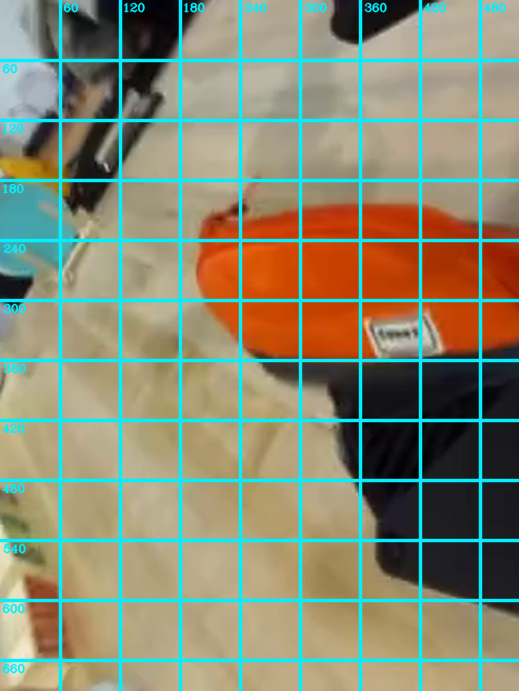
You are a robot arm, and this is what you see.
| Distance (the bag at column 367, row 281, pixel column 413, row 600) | 140 millimeters. |
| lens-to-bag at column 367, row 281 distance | 319 millimeters. |
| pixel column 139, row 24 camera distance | 1615 millimeters. |
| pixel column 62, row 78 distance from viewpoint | 2236 millimeters. |
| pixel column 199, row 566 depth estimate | 441 millimeters. |
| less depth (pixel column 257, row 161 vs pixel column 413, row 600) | Pixel column 413, row 600. |
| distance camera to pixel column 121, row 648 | 461 millimeters. |
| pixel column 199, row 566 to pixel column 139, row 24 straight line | 1452 millimeters. |
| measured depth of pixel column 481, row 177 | 411 millimeters. |
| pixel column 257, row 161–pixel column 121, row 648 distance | 415 millimeters. |
